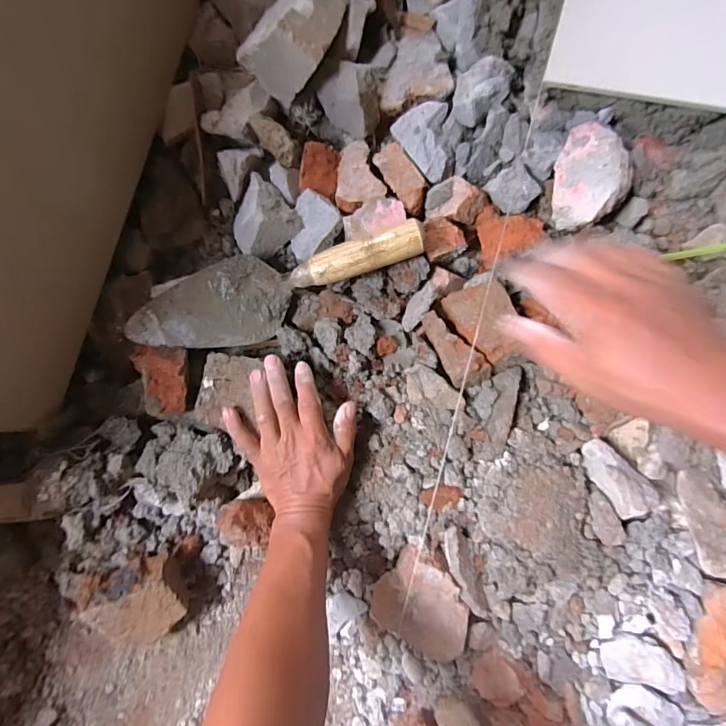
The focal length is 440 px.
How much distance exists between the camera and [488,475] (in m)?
0.426

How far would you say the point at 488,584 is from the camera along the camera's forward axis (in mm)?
429

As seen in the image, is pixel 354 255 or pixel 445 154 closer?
pixel 354 255

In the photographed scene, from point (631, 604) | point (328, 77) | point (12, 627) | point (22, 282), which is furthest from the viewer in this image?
point (22, 282)

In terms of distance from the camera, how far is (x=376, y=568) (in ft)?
1.475

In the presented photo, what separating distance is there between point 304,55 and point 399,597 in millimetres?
512

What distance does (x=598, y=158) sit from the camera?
41.6 centimetres

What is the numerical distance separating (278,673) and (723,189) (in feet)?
1.768

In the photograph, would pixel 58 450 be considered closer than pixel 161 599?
No

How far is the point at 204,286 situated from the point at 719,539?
0.540m

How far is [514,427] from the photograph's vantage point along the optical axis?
43.4cm

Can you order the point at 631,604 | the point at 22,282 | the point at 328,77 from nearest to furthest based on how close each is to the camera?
the point at 631,604
the point at 328,77
the point at 22,282

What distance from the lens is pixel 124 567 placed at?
0.446 meters

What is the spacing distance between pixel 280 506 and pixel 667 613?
0.360m

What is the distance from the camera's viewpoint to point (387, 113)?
0.474 m

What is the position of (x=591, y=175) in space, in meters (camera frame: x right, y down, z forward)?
(0.215, -0.176, 0.417)

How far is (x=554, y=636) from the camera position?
0.414m

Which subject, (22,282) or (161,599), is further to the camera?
(22,282)

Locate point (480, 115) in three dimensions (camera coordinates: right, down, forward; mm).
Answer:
(119, -250, 448)

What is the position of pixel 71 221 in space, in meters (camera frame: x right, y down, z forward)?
(-0.467, -0.226, 0.709)

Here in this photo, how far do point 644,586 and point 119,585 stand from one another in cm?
48.9

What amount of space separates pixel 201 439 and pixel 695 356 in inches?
15.80

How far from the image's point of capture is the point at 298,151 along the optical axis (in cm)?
47.8
